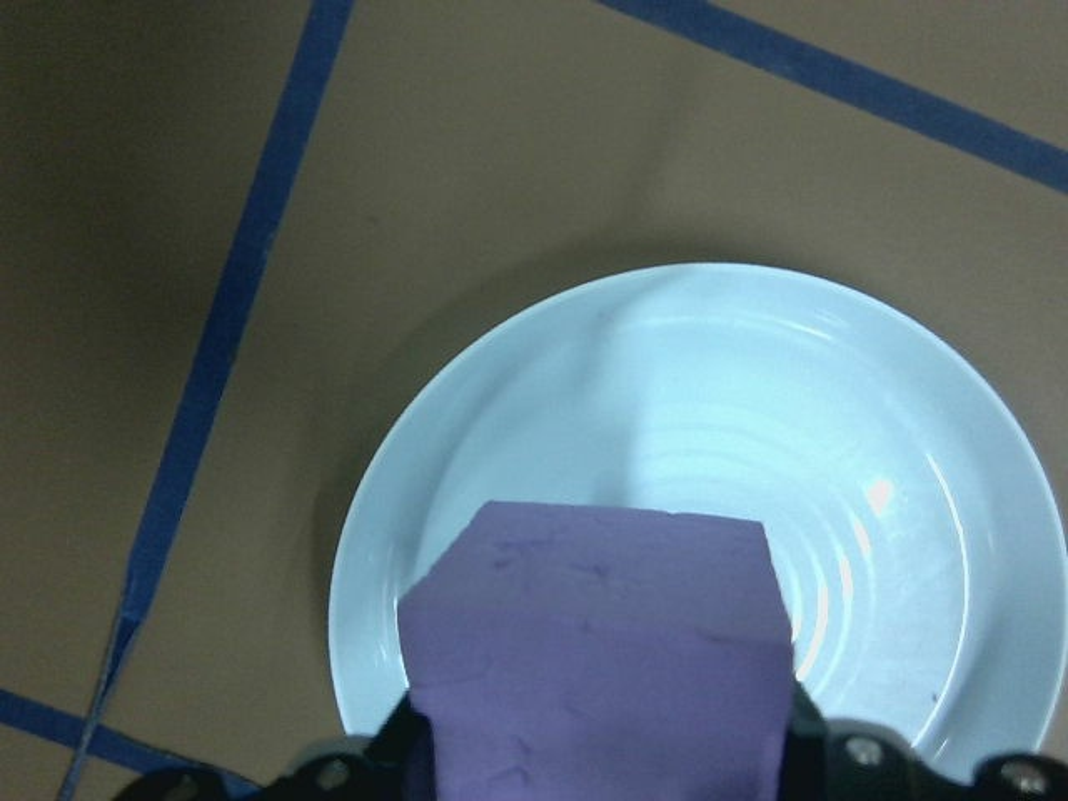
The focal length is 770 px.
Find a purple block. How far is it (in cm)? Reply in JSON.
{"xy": [601, 651], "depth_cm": 11.5}
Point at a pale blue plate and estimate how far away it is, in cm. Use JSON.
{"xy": [800, 469], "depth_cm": 21.0}
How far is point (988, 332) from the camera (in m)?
0.209
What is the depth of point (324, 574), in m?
0.218
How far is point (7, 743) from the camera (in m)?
0.224
